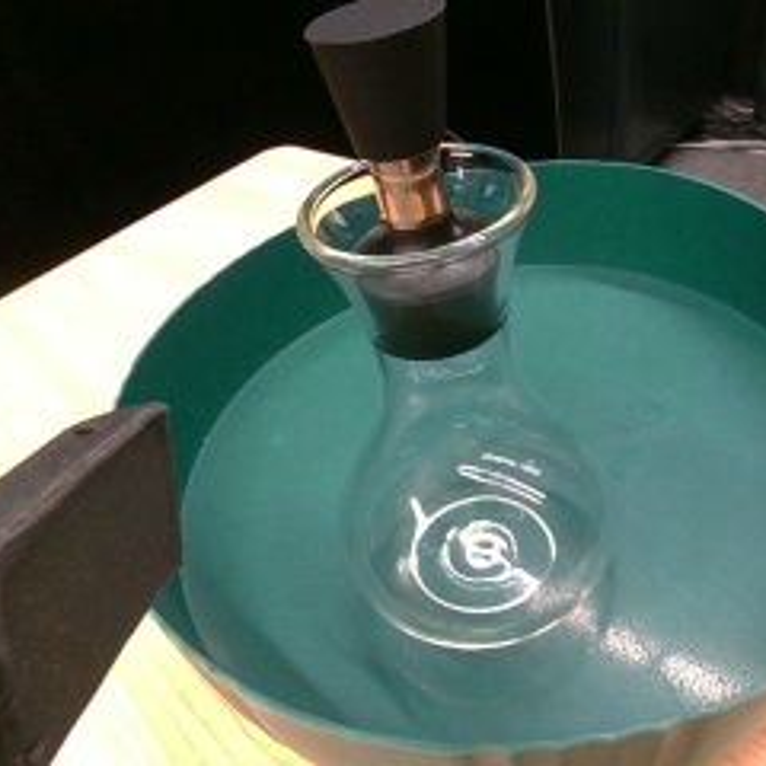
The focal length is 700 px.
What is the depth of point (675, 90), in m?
1.670
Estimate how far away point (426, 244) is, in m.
0.151
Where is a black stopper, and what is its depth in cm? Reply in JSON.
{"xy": [375, 39], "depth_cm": 12.3}
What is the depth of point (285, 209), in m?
0.558
